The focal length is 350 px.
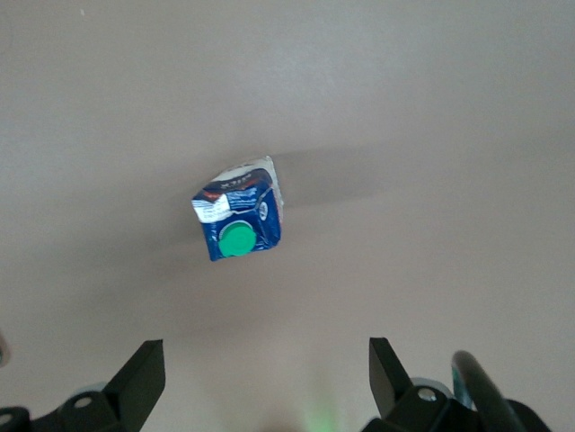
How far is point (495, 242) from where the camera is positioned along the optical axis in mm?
561

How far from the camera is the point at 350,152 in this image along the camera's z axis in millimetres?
505

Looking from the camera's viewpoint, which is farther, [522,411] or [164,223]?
[164,223]

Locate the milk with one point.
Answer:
(240, 222)

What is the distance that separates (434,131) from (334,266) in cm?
25.2

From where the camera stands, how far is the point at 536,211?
549 mm

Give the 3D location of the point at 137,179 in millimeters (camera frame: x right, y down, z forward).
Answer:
(-220, -55, 500)

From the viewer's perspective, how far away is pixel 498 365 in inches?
25.09

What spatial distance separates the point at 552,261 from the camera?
578mm

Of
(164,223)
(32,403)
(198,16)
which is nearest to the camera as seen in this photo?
(198,16)

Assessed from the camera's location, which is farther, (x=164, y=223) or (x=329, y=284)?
(x=329, y=284)

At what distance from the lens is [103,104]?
46.8 centimetres

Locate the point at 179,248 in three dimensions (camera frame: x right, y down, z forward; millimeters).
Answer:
(-170, 48, 536)

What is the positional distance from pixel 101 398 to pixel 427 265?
1.774 feet

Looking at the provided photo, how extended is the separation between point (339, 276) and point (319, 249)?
5.8cm

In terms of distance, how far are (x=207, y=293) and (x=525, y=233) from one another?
1.716 feet

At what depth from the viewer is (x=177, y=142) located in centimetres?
48.8

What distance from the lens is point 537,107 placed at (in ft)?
1.641
